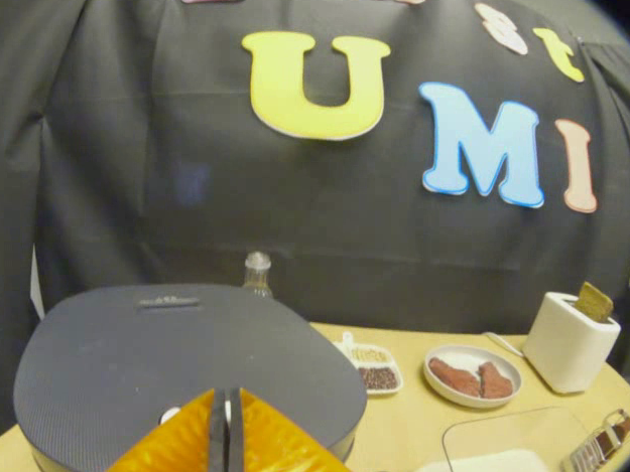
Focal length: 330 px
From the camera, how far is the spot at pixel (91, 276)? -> 66.9 cm
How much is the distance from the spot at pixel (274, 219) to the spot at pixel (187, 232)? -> 20.0 cm
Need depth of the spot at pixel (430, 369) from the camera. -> 50.8 cm
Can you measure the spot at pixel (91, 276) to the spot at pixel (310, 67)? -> 80.6 cm
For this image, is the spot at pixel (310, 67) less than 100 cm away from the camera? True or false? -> true
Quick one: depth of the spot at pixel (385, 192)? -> 71.0 cm
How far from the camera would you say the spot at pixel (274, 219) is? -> 69.8 cm
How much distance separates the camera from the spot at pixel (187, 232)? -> 68.1 cm
